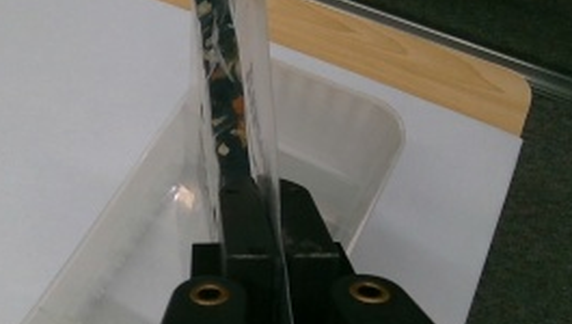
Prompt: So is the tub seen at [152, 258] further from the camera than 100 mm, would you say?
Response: Yes

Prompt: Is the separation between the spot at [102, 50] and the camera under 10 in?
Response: No

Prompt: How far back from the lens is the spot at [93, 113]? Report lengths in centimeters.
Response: Roughly 36.8 cm from the viewpoint.

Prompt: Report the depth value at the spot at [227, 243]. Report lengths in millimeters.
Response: 81 mm, roughly.

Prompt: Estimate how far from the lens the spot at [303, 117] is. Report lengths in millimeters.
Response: The camera is 327 mm from the spot at [303, 117].

